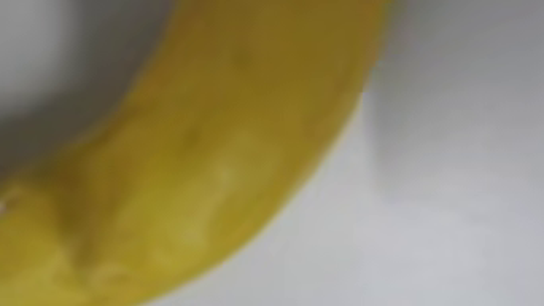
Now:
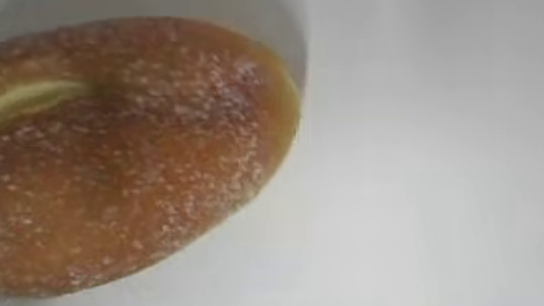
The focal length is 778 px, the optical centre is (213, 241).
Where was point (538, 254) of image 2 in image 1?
out of view
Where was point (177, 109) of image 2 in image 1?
out of view
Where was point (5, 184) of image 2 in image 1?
out of view
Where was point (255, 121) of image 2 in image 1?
out of view
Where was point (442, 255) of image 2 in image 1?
out of view
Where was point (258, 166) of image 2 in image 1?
out of view
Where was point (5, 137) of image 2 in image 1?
out of view
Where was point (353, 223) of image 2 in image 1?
out of view
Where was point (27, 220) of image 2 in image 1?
out of view
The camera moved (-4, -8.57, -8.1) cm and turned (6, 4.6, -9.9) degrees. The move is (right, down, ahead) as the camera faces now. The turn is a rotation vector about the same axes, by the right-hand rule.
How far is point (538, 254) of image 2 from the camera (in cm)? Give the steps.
Same point in image 1: out of view, so can't triangulate
Estimated depth ≈ 21.4 cm
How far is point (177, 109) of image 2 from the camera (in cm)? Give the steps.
Same point in image 1: out of view, so can't triangulate
Estimated depth ≈ 17.6 cm
